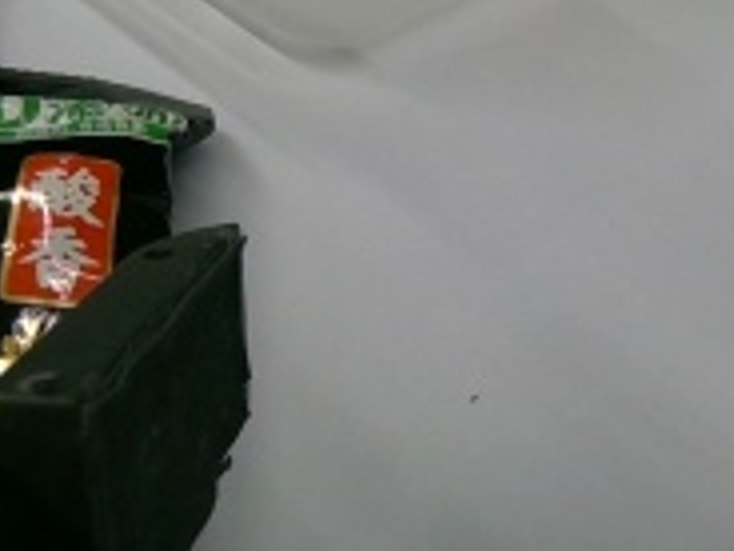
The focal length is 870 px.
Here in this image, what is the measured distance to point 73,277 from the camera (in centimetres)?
15.8

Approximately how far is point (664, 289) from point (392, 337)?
0.227 feet

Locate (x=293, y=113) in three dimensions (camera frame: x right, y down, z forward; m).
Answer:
(-0.020, -0.045, 0.239)

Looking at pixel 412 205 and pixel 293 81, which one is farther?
pixel 293 81

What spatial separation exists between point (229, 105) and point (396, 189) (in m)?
0.053

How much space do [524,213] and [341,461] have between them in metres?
0.084

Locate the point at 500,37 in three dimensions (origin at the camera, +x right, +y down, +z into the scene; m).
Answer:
(0.043, -0.077, 0.273)

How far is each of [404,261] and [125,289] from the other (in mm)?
125

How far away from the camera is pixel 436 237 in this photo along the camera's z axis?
21.3 centimetres

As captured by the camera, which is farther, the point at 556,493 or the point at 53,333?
the point at 556,493

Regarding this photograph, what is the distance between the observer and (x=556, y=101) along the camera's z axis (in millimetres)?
253

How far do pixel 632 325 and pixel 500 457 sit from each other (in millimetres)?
49

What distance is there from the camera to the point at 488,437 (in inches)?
6.95

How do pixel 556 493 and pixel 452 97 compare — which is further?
pixel 452 97

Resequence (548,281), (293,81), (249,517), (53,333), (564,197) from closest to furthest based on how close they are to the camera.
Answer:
(53,333) → (249,517) → (548,281) → (564,197) → (293,81)

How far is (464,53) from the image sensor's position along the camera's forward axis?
266 mm

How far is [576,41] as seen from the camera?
0.907 feet

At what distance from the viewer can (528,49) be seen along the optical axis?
271mm

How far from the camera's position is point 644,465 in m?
0.174

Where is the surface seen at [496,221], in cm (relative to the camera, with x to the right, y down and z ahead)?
(3.3, -1.4, 21.7)

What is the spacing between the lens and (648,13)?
0.960 feet

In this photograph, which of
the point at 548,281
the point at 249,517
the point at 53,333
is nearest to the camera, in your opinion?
the point at 53,333
